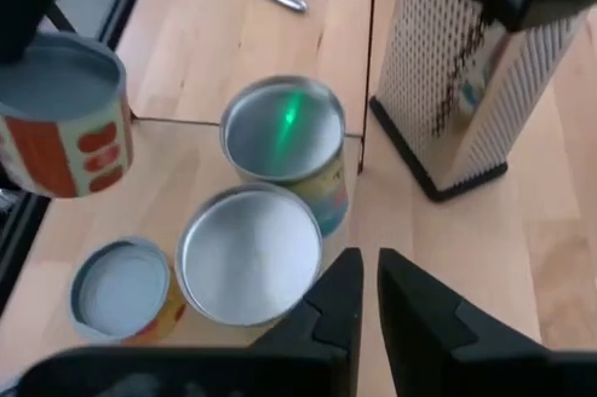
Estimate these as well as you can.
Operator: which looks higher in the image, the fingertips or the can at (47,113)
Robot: the can at (47,113)
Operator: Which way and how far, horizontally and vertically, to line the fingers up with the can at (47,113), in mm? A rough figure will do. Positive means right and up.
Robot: [-133, 30]
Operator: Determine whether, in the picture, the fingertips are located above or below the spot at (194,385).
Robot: above
